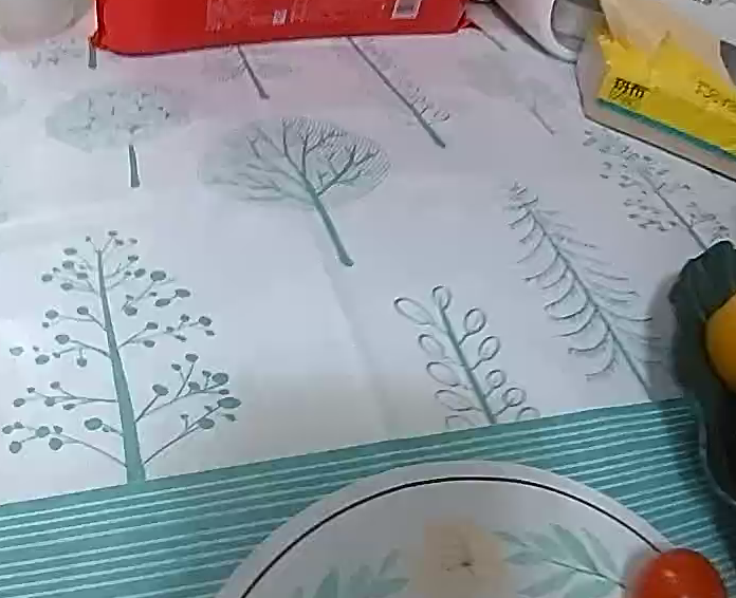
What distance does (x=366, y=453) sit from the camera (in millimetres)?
216

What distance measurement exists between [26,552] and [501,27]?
553mm

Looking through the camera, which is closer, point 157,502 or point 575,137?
point 157,502

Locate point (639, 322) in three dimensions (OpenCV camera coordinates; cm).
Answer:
(12.9, 0.5, 29.4)

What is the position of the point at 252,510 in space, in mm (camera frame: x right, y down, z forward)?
(-36, 66, 193)

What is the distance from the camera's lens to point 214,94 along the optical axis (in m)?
0.378

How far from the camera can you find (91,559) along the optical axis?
0.564 feet

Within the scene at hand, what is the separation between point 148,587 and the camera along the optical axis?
0.554ft

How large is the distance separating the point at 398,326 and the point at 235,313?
0.064m

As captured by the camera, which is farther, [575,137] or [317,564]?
[575,137]

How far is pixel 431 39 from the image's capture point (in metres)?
0.495

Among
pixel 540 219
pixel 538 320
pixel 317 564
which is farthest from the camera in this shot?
pixel 540 219

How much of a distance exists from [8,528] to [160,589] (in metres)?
0.055

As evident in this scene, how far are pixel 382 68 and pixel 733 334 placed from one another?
0.290 m

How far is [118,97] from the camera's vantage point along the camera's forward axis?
367 millimetres

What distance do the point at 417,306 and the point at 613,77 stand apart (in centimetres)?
26.4

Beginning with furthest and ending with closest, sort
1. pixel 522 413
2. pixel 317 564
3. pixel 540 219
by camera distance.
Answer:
1. pixel 540 219
2. pixel 522 413
3. pixel 317 564

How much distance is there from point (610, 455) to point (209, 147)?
24.5cm

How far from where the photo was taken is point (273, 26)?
43.3 cm

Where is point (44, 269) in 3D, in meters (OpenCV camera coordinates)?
(-0.136, -0.019, 0.255)

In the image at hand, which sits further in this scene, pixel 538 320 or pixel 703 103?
pixel 703 103

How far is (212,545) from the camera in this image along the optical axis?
18.3 cm

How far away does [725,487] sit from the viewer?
0.665 ft
